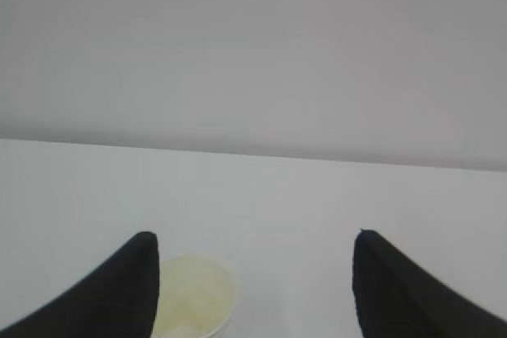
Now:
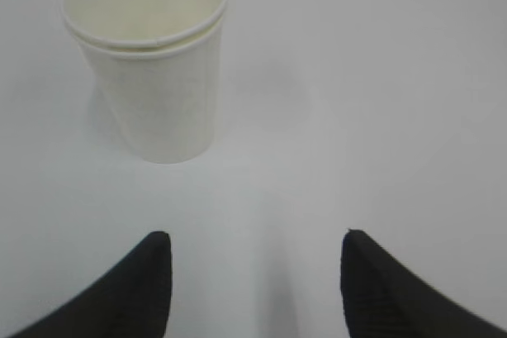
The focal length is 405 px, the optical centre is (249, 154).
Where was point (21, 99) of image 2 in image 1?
hidden
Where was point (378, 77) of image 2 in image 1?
[339, 326]
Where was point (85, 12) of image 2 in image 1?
hidden
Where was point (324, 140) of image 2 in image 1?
out of view
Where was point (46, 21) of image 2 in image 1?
[97, 253]
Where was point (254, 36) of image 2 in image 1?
[250, 277]
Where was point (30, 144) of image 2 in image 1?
out of view
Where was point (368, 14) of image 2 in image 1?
[335, 262]
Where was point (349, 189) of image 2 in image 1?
out of view
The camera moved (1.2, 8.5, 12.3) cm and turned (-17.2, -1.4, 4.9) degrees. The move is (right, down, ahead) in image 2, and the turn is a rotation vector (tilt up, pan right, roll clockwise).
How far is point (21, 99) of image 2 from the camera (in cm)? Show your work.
Same point in image 1: hidden, so can't triangulate
Depth ~ 25.5 cm
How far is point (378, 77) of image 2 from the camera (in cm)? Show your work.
Same point in image 1: (339, 326)
Lens distortion: small
Corrected for the turn = (339, 326) rotated by (17.2, 1.4, -4.9) degrees = (351, 188)
Disparity in y = 188 - 77 = 111 px
Pixels from centre = 188 - 154 = 34 px
Depth = (focal length * move down - pixels from centre * move ahead) / disparity = (405 * 8.5 - 34 * 12.3) / 111 = (3442.5 - 418.2) / 111 = 3024.3 / 111 = 27.2 cm
